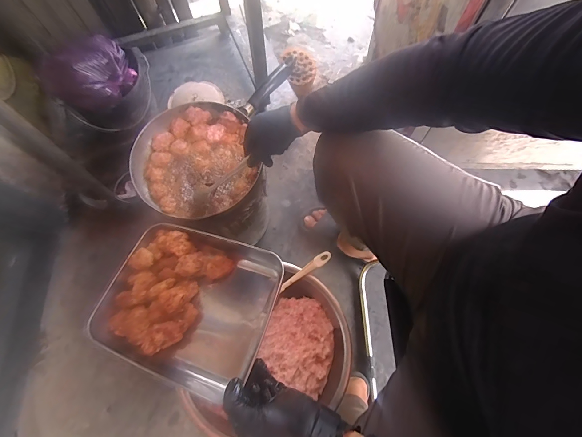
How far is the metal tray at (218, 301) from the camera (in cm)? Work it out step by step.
Edge pixels: (118, 269), (262, 339)
Actual size ≈ 23.8 cm
Size in the image = √((262 − 118)² + (339 − 269)²) = 160 px
Focal length ≈ 310 px
Depth = focal length × actual size ÷ size in the image = 310 × 23.8 ÷ 160 = 46.1 cm
